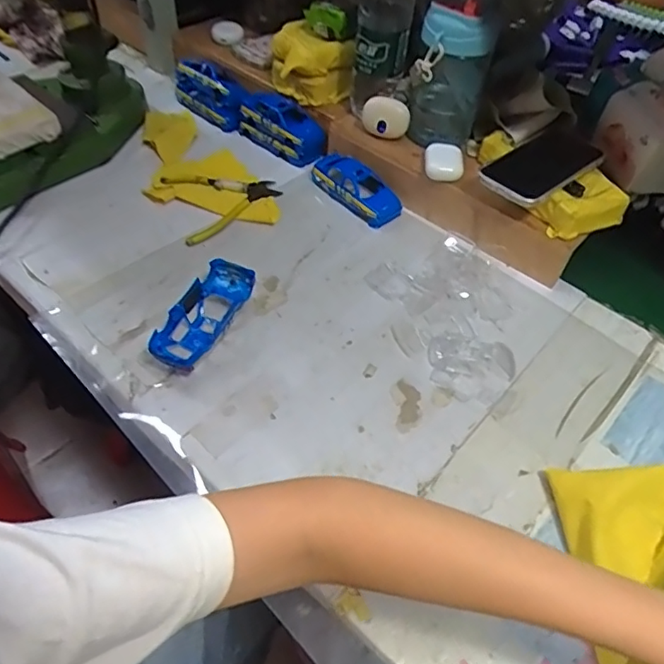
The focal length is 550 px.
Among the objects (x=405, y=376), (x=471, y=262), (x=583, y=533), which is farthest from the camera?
(x=471, y=262)

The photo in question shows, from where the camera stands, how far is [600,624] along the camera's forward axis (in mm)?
288

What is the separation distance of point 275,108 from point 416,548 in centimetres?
63.2

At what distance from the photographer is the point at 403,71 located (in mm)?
693

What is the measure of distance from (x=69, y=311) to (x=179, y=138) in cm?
30.9

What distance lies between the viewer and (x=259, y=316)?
1.931 feet

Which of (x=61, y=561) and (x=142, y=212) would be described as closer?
(x=61, y=561)

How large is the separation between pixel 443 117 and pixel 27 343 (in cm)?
60.8

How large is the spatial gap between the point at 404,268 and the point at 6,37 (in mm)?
732

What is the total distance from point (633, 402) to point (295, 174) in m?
0.498

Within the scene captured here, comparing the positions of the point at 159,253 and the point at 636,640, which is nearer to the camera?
the point at 636,640

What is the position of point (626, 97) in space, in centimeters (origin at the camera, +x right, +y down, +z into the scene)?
(35.9, -28.5, 66.9)

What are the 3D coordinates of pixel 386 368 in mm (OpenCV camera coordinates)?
(54, 36, 550)

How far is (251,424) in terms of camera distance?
503 millimetres

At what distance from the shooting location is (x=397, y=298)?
61.3 cm

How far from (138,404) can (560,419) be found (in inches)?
15.69

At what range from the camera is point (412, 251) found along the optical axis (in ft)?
2.163

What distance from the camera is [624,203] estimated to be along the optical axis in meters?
0.604

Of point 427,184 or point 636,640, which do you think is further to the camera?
point 427,184

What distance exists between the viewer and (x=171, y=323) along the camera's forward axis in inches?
21.41

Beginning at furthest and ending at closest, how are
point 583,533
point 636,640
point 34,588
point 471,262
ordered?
point 471,262 → point 583,533 → point 636,640 → point 34,588

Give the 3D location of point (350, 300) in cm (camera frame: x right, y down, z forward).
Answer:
(2.1, -3.5, 60.5)

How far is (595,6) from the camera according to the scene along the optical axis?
1131 millimetres
